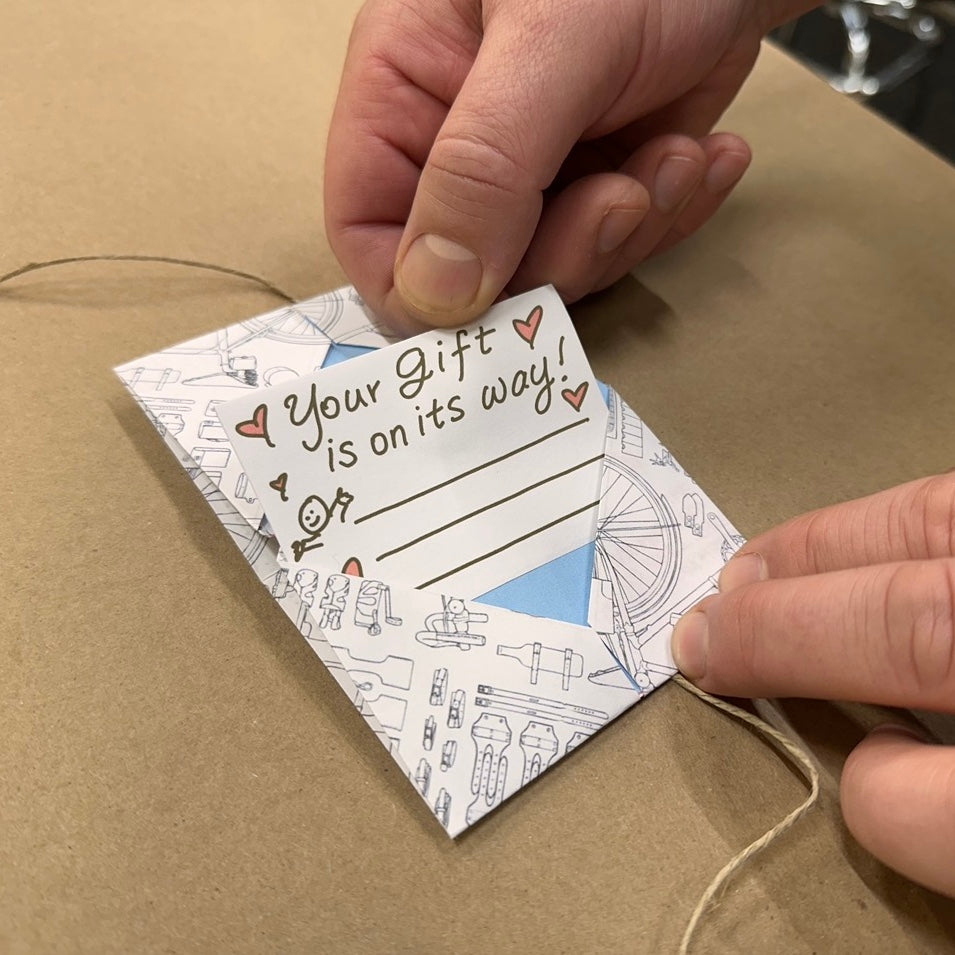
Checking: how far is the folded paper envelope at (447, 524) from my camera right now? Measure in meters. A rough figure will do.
0.23 m.
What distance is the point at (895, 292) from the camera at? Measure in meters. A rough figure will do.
0.29 m.
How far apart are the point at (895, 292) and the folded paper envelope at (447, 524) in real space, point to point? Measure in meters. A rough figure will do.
0.13 m.
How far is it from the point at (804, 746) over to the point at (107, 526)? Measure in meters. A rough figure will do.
0.13 m.
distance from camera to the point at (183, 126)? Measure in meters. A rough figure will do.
0.30 m.
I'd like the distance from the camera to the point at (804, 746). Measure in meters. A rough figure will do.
0.22 m.
